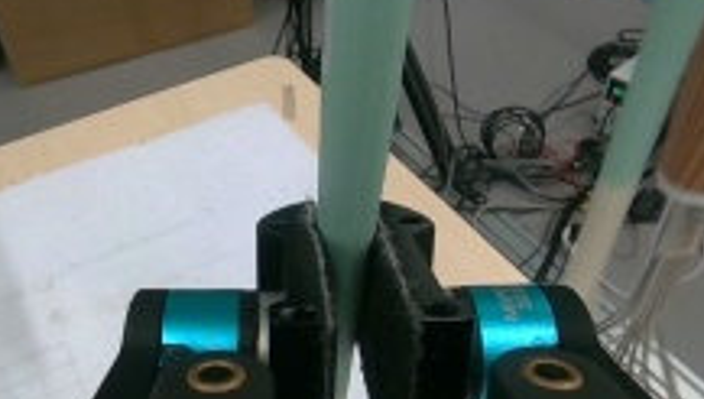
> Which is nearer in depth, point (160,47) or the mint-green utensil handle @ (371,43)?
the mint-green utensil handle @ (371,43)
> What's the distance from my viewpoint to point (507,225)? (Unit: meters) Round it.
1.53 m
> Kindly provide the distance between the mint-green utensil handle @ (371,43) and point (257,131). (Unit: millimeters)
613 mm
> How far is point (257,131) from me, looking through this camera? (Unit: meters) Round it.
0.68 m
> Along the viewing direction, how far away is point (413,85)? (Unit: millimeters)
1588 mm
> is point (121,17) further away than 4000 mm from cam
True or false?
false
